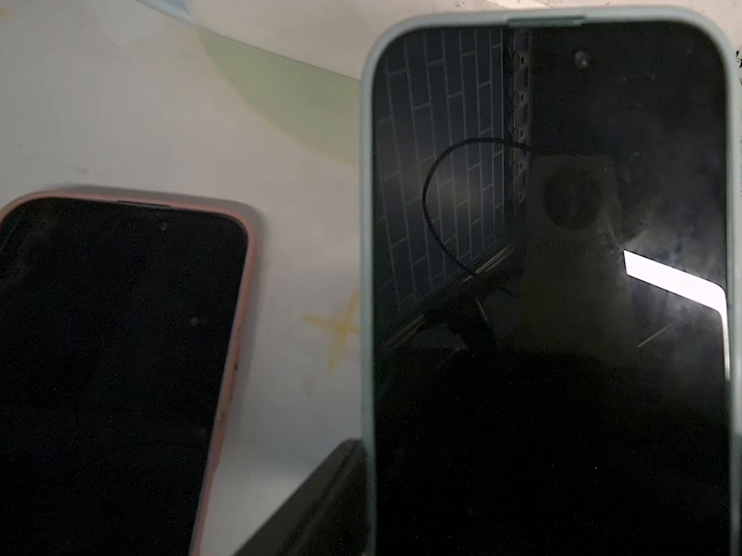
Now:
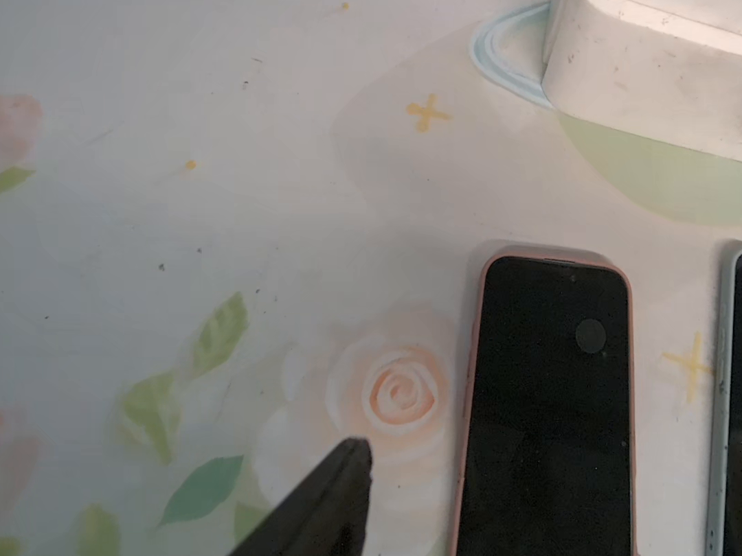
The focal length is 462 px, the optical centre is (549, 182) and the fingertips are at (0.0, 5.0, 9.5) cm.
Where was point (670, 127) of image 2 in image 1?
[348, 57]
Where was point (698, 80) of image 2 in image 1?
out of view
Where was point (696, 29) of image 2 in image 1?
out of view
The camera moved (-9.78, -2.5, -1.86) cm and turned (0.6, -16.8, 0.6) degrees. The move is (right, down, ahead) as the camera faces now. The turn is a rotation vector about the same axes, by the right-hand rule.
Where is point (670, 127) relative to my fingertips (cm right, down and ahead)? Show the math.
Match in image 1: (348, 57)
Lens distortion: small
With the camera's turn undone = (348, 57) rotated by (-0.6, 16.8, -0.6) degrees = (494, 73)
Parallax in x = 494 - 670 = -176 px
Pixels from centre = 494 - 549 = -55 px
Depth = (focal length · move right - pixels from centre · move ahead) / parallax = (462 · (-9.78) - (-55) · (-1.86)) / (-176) = (-4518.36 - 102.3) / (-176) = -4620.66 / (-176) = 26.3 cm
Right of the camera ≈ 6.9 cm
Down from the camera ≈ -2.9 cm
Offset = (right, down, depth) - fingertips = (6.9, -2.9, 26.3) - (0.0, 5.0, 9.5) = (6.9, -7.9, 16.8) cm
Between the fingers? no
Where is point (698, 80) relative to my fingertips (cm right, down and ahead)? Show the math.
Match in image 1: out of view, so can't triangulate
Estimated depth ≈ 22.9 cm
Right of the camera ≈ 7.4 cm
Down from the camera ≈ -4.7 cm
Offset = (right, down, depth) - fingertips = (7.4, -4.7, 22.9) - (0.0, 5.0, 9.5) = (7.4, -9.7, 13.4) cm
Between the fingers? no
